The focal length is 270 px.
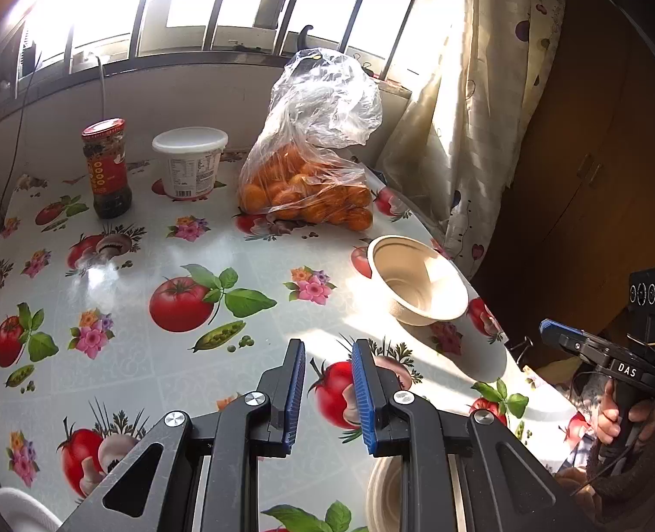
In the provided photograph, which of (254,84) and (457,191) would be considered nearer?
(254,84)

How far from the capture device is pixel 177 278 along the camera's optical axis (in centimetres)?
25.5

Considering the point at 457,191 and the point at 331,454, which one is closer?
the point at 331,454

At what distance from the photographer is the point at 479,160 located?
49.2cm

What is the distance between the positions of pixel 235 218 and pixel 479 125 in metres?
0.52

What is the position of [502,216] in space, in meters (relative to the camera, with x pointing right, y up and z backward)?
(0.646, 0.191, -0.821)

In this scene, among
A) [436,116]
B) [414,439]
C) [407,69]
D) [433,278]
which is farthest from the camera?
[407,69]

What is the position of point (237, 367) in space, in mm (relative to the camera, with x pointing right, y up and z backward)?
(-79, -88, -209)

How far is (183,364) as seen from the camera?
195 mm

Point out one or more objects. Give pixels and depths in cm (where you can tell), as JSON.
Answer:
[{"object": "single cream bowl", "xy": [419, 284], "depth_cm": 33.9}, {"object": "tomato-print tablecloth", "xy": [164, 371], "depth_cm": 18.4}, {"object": "white tub", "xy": [192, 163], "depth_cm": 31.7}, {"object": "red-lidded jar", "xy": [107, 167]}, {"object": "plate", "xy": [21, 517]}, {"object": "curtain", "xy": [471, 141], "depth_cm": 48.1}]

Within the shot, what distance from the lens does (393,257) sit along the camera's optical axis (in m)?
0.33

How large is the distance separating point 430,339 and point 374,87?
0.31m

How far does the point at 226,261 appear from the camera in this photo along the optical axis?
0.29 meters

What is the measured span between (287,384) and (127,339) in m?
0.20

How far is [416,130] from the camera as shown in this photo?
0.59 meters

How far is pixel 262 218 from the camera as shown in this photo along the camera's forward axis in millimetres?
369

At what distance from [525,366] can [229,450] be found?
41.4 cm

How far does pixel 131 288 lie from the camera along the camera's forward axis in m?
0.23
